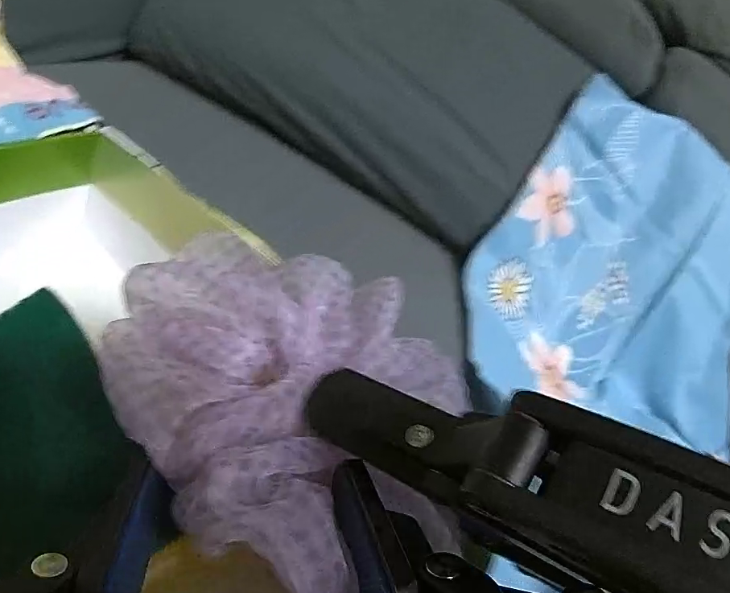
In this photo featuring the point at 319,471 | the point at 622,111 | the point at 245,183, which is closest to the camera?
the point at 319,471

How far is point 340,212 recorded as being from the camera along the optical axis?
49.7cm

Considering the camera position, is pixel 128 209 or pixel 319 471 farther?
pixel 128 209

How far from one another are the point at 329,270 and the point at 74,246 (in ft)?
0.619

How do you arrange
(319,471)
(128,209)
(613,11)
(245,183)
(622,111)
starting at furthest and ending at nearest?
(613,11)
(622,111)
(245,183)
(128,209)
(319,471)

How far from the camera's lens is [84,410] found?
0.113m

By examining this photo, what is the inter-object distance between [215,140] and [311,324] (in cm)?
43.2

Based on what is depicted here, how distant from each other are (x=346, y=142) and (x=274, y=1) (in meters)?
0.214

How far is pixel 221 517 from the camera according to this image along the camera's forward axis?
0.090m

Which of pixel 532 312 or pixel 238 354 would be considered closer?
pixel 238 354

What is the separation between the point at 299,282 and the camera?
134 millimetres

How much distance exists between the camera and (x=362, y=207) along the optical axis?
0.539 m

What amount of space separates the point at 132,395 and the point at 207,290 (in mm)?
36

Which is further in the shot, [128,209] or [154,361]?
[128,209]

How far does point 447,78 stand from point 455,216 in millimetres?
163

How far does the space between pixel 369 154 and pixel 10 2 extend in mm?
461

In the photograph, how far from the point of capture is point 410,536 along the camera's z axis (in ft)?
0.274

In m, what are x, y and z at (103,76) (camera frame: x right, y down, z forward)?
(-0.301, -0.280, 0.504)

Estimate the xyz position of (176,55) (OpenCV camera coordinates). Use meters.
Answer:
(-0.226, -0.322, 0.560)

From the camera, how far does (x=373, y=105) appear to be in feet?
1.750

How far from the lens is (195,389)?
0.340ft

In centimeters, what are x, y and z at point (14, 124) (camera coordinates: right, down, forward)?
(-27.1, -15.0, 31.1)

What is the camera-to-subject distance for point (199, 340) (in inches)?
4.34
